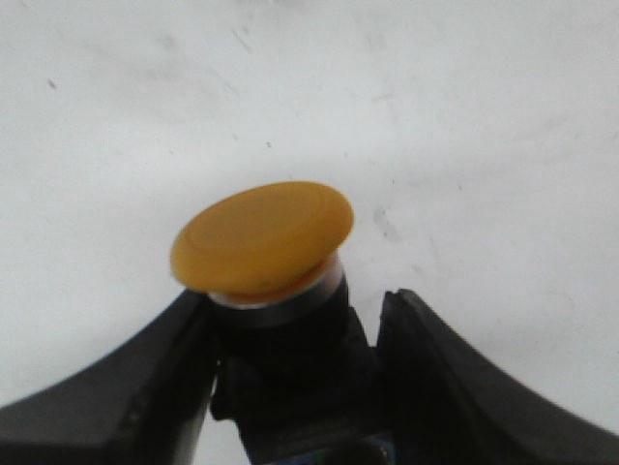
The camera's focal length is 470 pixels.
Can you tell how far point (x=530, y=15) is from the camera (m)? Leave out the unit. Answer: 0.228
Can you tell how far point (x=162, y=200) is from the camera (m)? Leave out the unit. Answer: 0.206
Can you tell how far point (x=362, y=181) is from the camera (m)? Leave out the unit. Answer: 0.214
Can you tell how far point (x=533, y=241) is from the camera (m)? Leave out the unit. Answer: 0.216
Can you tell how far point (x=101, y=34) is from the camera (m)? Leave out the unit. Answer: 0.211
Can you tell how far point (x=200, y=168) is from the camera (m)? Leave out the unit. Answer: 0.209
